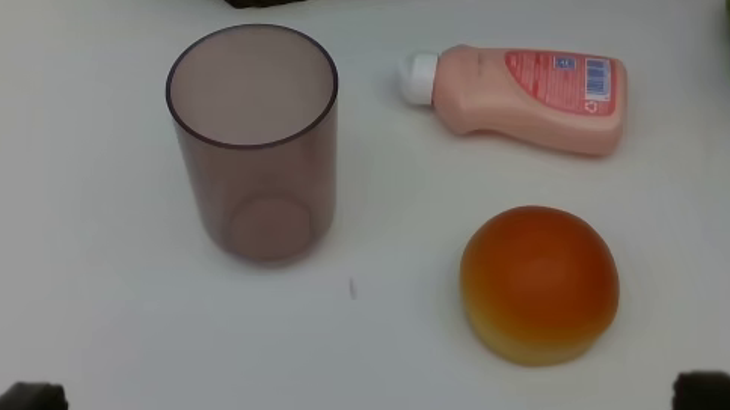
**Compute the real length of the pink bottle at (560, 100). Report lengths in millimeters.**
Maybe 112 millimeters.

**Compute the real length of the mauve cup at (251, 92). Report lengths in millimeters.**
Maybe 106 millimeters.

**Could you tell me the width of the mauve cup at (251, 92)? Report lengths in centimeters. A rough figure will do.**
roughly 6 centimeters

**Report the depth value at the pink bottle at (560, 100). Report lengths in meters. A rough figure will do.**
About 0.45 meters from the camera.

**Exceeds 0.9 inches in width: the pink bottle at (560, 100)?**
yes

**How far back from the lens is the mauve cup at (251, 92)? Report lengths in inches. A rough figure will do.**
The depth is 15 inches.

